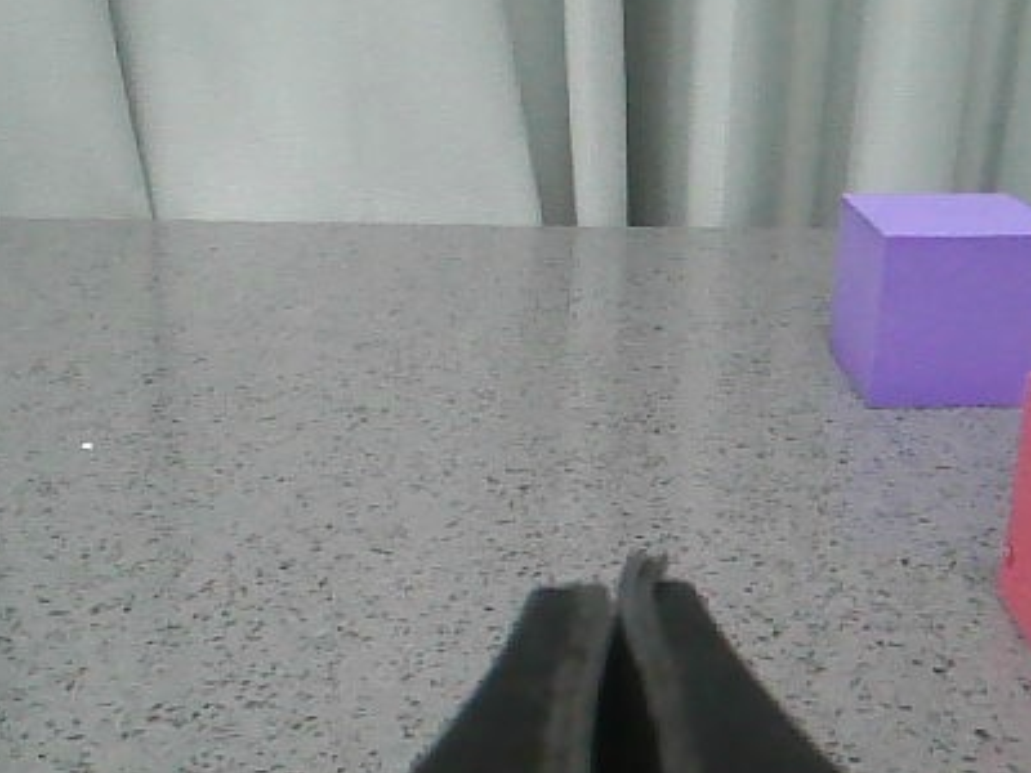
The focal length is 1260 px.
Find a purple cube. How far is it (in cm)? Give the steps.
Position in the image: (947, 302)
Opposite edges: (951, 197), (951, 405)
Span in pixels = 405 - 197 = 208 px
Real span: about 7.4 cm
Depth = focal length * real span / span in pixels = 1260 * 7.4 / 208 = 44.8 cm
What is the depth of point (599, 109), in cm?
63.2
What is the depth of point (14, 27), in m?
0.600
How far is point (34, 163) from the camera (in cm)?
62.7
